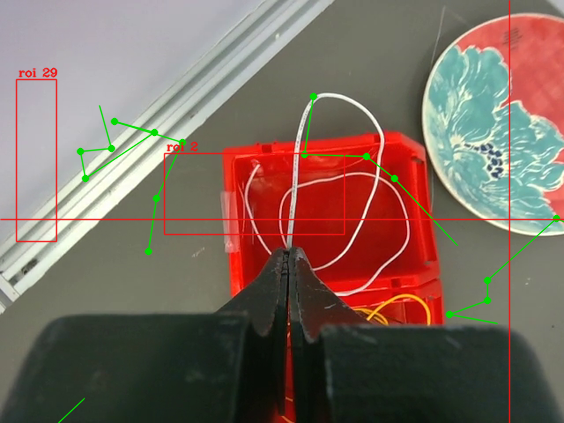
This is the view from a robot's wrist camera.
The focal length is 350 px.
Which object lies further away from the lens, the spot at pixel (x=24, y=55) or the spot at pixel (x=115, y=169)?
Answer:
the spot at pixel (x=115, y=169)
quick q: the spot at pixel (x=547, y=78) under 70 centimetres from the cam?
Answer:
yes
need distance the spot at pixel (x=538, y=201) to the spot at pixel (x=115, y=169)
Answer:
about 42.6 centimetres
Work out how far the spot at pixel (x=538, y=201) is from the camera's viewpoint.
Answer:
about 33.2 centimetres
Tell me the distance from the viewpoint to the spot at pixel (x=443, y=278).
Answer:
about 33.9 centimetres
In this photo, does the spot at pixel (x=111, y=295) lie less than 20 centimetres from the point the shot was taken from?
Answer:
no
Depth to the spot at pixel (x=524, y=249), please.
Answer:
about 34.3 centimetres
